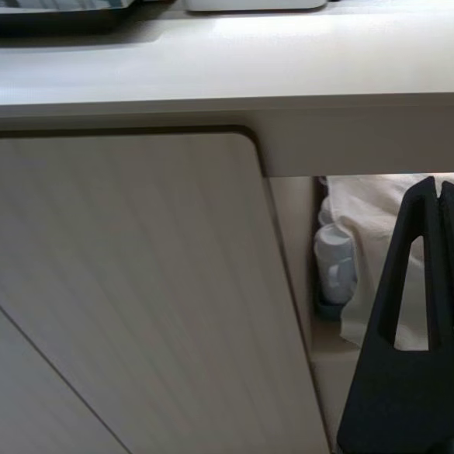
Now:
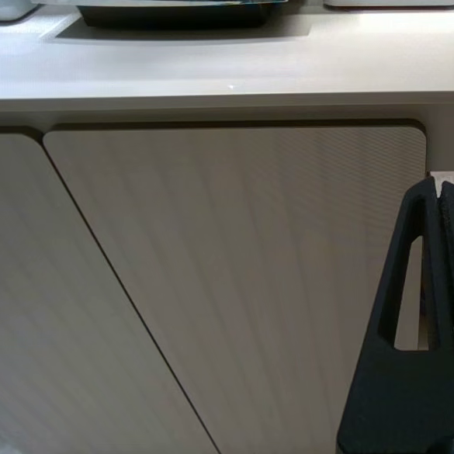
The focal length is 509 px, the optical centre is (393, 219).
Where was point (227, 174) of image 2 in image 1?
[63, 183]
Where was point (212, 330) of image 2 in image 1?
[93, 339]
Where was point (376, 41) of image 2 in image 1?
[221, 46]
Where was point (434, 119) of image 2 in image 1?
[266, 125]
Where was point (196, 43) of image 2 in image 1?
[39, 51]
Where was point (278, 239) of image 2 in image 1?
[133, 247]
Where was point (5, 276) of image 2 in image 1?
out of view
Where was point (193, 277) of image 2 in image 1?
[59, 286]
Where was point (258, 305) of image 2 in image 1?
[132, 313]
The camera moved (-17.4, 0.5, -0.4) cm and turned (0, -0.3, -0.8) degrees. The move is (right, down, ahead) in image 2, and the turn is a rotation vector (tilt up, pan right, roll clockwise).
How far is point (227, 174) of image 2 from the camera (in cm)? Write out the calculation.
Match in image 1: (63, 183)
Lens distortion: small
Without the rotation = (63, 183) rotated by (0, 0.3, 0.8) degrees = (67, 179)
Parallax in x = 67 - 227 = -160 px
Pixels from centre = 67 - 393 = -326 px
Depth = (focal length * move right - pixels from centre * move ahead) / parallax = (509 * (-17.4) - (-326) * (-0.4)) / (-160) = (-8856.6 - 130.4) / (-160) = -8987 / (-160) = 56.2 cm
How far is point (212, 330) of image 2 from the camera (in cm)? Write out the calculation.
Match in image 1: (93, 339)
Lens distortion: small
Without the rotation = (93, 339) rotated by (0, 0.3, 0.8) degrees = (95, 334)
Parallax in x = 95 - 212 = -117 px
Pixels from centre = 95 - 393 = -298 px
Depth = (focal length * move right - pixels from centre * move ahead) / parallax = (509 * (-17.4) - (-298) * (-0.4)) / (-117) = (-8856.6 - 119.2) / (-117) = -8975.8 / (-117) = 76.7 cm
